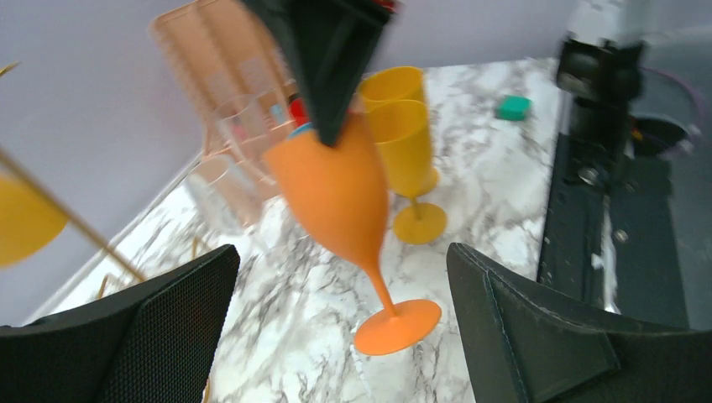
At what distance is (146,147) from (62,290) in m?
0.31

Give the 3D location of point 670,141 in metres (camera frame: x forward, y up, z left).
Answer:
(0.472, 0.085, -0.409)

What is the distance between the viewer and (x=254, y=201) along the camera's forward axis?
432 mm

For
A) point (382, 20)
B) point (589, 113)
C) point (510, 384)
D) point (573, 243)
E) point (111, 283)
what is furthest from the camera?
point (111, 283)

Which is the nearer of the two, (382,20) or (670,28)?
(382,20)

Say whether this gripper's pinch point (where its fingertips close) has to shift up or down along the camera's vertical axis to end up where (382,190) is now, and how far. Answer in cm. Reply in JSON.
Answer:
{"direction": "up", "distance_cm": 3.0}

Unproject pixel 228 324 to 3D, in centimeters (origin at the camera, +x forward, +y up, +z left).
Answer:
(47.4, -15.6, 17.1)

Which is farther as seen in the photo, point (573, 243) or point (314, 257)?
point (314, 257)

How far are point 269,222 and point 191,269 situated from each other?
1.632 ft

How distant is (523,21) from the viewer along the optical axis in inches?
28.16

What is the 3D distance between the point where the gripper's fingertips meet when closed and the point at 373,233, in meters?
0.11

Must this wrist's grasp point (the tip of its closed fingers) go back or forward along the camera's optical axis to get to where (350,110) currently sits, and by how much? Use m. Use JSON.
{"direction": "forward", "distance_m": 0.090}

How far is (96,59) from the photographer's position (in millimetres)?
650

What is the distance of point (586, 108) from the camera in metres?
0.47

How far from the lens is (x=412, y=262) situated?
45.9 centimetres

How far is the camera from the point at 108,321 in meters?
0.07

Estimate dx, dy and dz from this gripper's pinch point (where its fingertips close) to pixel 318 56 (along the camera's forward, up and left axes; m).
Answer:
(0.076, 0.112, 0.018)

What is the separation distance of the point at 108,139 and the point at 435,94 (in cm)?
63.8

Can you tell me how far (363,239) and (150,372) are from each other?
0.598 ft

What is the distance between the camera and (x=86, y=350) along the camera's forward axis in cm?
6.5

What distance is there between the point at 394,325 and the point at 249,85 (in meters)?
0.71

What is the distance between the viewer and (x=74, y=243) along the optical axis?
654 mm

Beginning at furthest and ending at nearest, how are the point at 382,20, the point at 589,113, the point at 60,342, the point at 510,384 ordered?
the point at 589,113
the point at 382,20
the point at 510,384
the point at 60,342

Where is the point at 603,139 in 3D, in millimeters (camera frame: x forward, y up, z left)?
(479, 88, -325)

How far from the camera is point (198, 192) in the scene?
390 millimetres

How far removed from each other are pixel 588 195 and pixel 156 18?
31.10 inches

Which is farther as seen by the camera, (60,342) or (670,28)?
(670,28)
